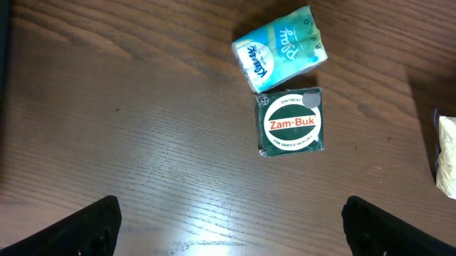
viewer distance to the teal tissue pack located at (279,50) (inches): 8.0
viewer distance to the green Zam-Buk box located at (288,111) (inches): 8.7
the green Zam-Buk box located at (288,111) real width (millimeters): 63
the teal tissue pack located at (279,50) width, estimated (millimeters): 50
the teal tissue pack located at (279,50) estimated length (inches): 3.0
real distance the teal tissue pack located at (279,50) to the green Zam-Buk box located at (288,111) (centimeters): 5.7
